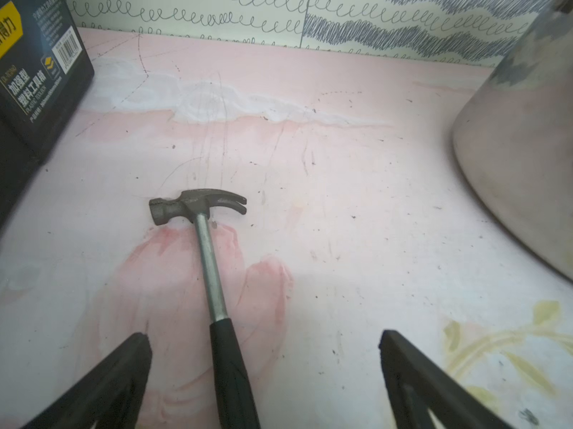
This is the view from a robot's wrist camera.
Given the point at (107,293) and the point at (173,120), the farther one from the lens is the point at (173,120).
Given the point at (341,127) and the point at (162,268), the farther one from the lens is the point at (341,127).
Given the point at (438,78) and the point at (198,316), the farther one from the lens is the point at (438,78).
